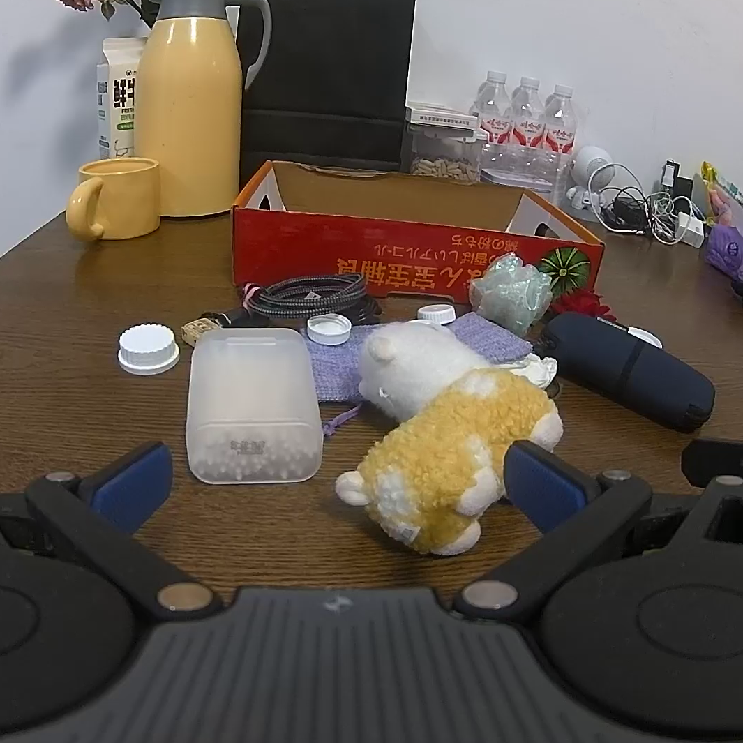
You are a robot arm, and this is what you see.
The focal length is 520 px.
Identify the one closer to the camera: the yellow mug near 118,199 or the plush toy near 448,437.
It looks like the plush toy is nearer.
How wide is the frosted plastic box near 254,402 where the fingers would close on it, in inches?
Approximately 2.5 inches.
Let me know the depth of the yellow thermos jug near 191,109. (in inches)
I'd say 22.1 inches.
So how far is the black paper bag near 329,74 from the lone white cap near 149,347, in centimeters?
I get 53.6 centimeters.
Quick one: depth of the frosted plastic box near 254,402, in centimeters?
About 24.1 centimeters from the camera.
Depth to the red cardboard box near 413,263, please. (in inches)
It's 16.9 inches away.
